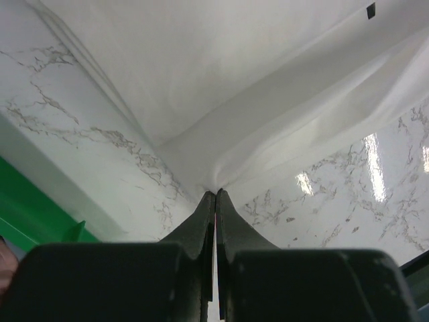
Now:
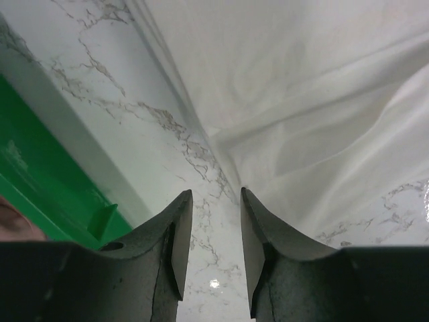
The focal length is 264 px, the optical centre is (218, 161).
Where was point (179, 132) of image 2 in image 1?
[130, 147]
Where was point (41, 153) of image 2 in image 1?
[7, 184]
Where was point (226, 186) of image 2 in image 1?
[179, 188]
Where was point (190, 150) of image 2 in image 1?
[142, 161]
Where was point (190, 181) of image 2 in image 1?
[147, 189]
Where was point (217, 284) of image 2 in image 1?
hidden
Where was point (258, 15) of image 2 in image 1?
[178, 46]
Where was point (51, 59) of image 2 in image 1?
[6, 101]
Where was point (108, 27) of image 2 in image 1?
[56, 69]
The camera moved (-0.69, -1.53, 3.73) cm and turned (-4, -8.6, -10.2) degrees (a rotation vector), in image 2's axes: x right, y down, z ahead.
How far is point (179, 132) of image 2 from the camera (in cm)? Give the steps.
Same point in image 1: (130, 147)
Lens distortion: small
Without the rotation = (130, 147) rotated by (4, 8.6, 10.2) degrees = (177, 118)
Disparity in y = 118 - 132 = -14 px
Pixels from centre = 118 - 161 = -43 px
Depth = (focal length * move down - pixels from centre * move ahead) / disparity = (264 * (-1.53) - (-43) * 3.73) / (-14) = (-403.92 - (-160.39)) / (-14) = -243.53 / (-14) = 17.4 cm
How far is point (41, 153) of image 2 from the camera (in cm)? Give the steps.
Same point in image 1: (7, 184)
Lens distortion: small
Without the rotation = (7, 184) rotated by (4, 8.6, 10.2) degrees = (66, 134)
Disparity in x = 66 - 41 = 25 px
Pixels from centre = 66 - 218 = -152 px
Depth = (focal length * move right - pixels from centre * move ahead) / disparity = (264 * (-0.69) - (-152) * 3.73) / 25 = (-182.16 - (-566.96)) / 25 = 384.8 / 25 = 15.4 cm
